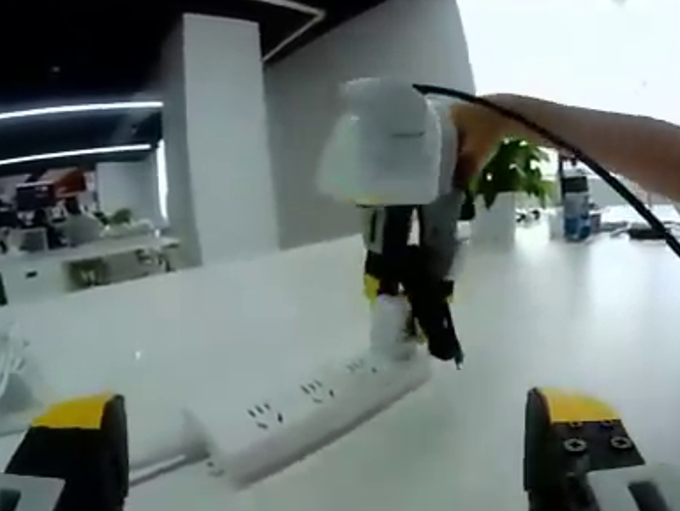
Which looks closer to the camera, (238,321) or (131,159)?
(238,321)

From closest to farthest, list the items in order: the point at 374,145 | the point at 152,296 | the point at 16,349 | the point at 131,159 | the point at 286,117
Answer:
the point at 374,145 < the point at 16,349 < the point at 152,296 < the point at 286,117 < the point at 131,159

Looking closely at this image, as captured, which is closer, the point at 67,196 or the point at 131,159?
the point at 67,196

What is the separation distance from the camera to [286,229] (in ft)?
13.278

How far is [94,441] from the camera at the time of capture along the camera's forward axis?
0.227 ft

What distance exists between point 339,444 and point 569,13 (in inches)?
102.19

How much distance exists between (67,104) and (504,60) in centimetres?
466.4

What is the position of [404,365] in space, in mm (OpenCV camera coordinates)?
(54, 91, 298)

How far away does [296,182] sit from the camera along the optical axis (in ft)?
12.307

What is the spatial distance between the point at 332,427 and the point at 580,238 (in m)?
0.818

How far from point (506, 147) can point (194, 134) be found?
7.851 ft

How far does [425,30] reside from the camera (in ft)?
7.769

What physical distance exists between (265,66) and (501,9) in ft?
8.961

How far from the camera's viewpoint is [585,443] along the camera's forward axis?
7.2cm

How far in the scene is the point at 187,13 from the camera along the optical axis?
2405mm

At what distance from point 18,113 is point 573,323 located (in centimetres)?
516.8

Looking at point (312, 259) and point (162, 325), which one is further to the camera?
point (312, 259)

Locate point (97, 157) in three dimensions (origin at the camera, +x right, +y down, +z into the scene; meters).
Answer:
(-3.386, -1.320, 4.303)

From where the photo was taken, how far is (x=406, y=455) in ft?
0.704

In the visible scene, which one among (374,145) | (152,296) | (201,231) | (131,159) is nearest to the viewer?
(374,145)

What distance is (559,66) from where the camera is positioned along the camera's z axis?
182.1 cm

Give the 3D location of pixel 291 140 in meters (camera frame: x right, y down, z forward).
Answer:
(-0.494, -1.184, 3.696)

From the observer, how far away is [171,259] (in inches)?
121.19
